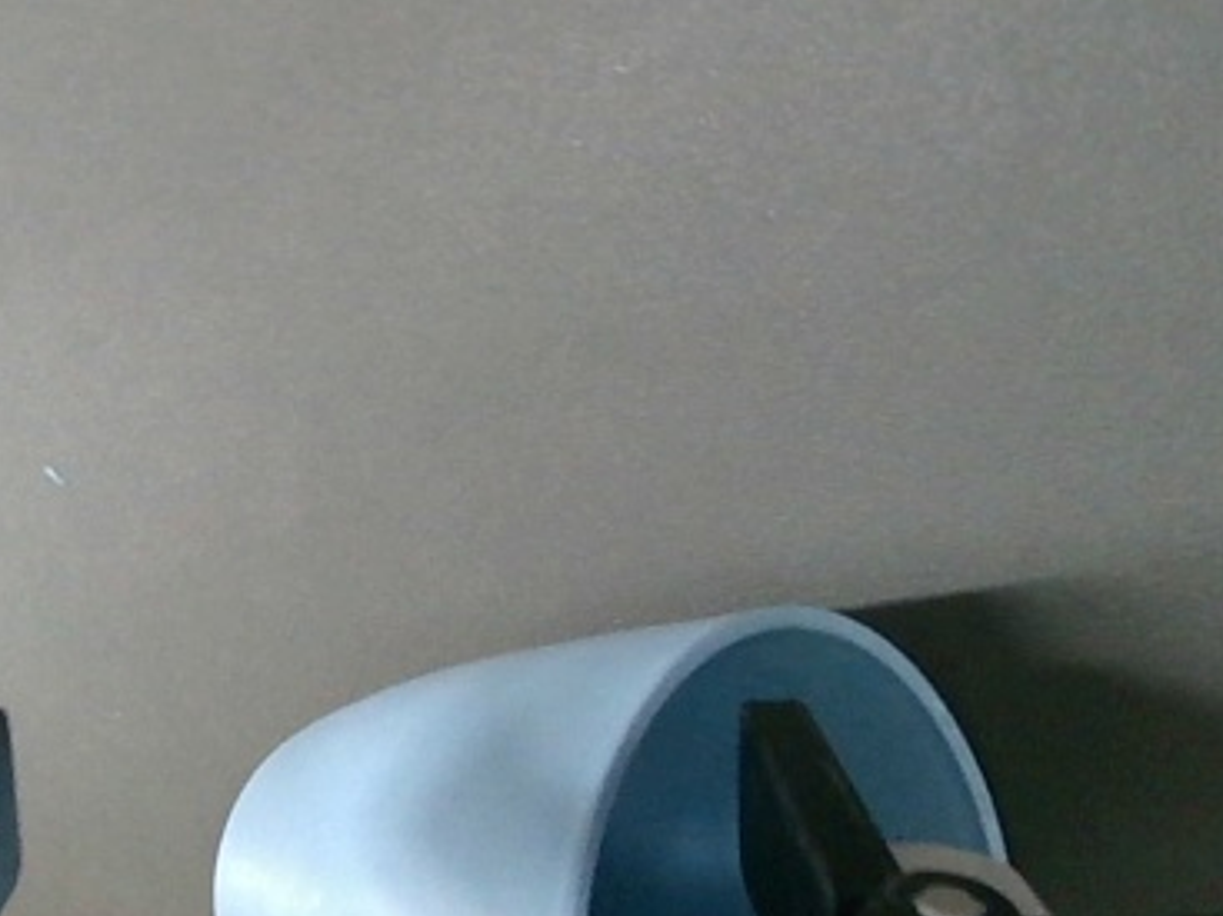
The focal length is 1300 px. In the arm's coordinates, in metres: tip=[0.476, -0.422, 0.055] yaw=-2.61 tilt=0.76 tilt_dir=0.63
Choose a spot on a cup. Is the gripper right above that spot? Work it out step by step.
Cup: at (454, 854)
Going straight down, the gripper lands at: (391, 787)
Error right in the image ~ 0.016 m
Error up in the image ~ 0.000 m
Image right, in the arm's axes = (cos(yaw), sin(yaw)) = (cos(-2.61), sin(-2.61)) = (-0.862, -0.507)
Image up, in the arm's axes = (-sin(yaw), cos(yaw)) = (0.507, -0.862)
Move = error right * image right + error up * image up = 0.016 * (-0.862, -0.507) + 0.000 * (0.507, -0.862) = (-0.014, -0.008) m
Target = tip + move = (0.476, -0.422) + (-0.014, -0.008) = (0.462, -0.430) m
Distance to move = sqrt((-0.014)**2 + (-0.008)**2) = 0.016 m
Lined up (within 0.02 m)? 0.016 < 0.02, so yes
